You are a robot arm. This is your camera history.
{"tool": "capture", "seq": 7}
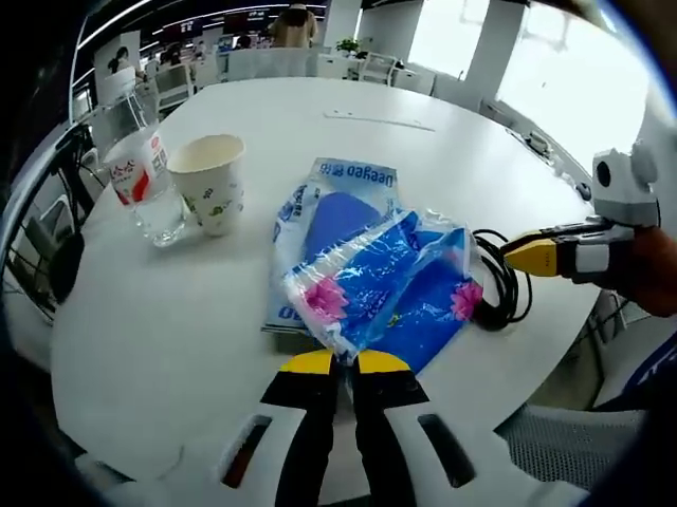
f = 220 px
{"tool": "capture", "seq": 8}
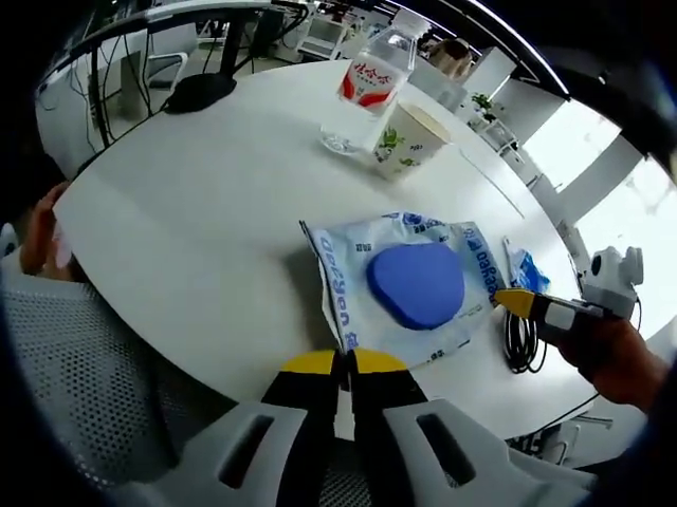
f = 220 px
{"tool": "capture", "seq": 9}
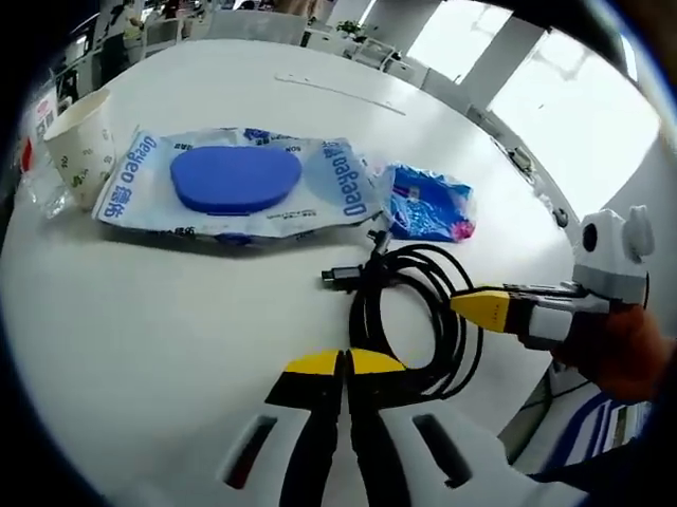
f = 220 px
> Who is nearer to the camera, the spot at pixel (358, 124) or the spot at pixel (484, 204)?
The spot at pixel (358, 124)
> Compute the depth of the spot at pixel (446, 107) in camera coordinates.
89.4 centimetres
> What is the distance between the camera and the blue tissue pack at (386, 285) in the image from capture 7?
14.0 centimetres
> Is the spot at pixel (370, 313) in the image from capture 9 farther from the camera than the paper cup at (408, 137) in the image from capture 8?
No
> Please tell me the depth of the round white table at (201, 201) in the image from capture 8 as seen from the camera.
13.9 centimetres
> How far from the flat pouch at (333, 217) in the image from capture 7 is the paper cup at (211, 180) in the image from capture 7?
11.9 centimetres
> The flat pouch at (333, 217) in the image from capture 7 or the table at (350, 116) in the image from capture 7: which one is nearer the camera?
The flat pouch
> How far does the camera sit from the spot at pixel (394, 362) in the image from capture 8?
9.0 centimetres
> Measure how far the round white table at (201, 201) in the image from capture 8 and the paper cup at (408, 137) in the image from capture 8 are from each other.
19.1 centimetres
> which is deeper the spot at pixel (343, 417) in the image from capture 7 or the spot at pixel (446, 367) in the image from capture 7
The spot at pixel (446, 367) in the image from capture 7
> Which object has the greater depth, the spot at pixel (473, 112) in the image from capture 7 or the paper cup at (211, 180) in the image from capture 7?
The spot at pixel (473, 112) in the image from capture 7
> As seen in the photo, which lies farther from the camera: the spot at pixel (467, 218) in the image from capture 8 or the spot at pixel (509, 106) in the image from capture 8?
The spot at pixel (509, 106) in the image from capture 8
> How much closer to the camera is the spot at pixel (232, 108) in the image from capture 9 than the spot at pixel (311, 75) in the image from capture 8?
13.8 centimetres
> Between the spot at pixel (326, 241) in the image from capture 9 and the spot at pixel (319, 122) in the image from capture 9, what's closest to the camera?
The spot at pixel (326, 241) in the image from capture 9
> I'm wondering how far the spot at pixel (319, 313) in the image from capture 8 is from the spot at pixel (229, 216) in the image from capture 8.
9.5 centimetres
